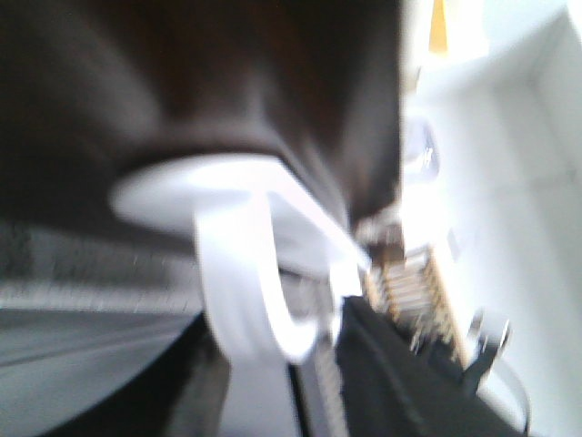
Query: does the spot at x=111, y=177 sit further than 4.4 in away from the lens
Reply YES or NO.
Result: NO
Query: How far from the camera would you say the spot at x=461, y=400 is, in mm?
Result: around 72 mm
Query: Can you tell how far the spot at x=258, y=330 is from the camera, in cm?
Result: around 8.2 cm
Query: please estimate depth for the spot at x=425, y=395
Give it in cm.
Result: around 7.9 cm
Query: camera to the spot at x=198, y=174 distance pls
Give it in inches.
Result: around 2.8 in
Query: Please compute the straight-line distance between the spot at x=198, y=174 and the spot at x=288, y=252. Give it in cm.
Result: around 8.1 cm
